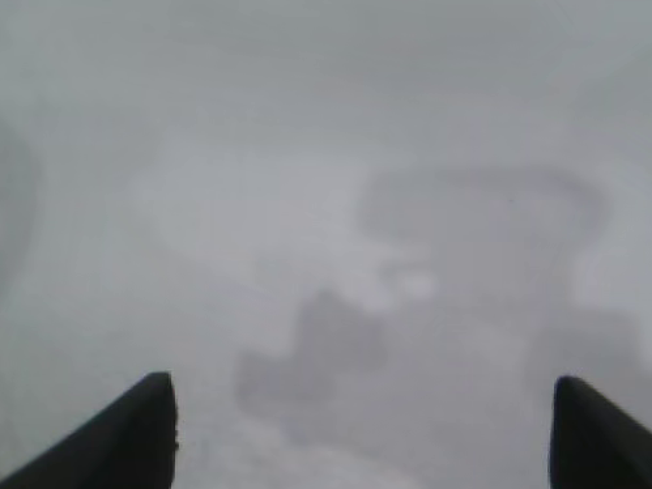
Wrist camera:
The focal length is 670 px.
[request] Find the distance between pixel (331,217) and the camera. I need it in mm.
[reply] About 268 mm
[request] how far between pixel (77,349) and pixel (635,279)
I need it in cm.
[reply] About 22.4 cm
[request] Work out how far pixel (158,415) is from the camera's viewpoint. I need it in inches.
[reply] About 4.4 in
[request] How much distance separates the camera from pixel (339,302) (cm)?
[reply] About 26.4 cm
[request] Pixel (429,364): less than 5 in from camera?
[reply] No
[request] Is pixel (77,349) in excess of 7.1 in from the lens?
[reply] Yes
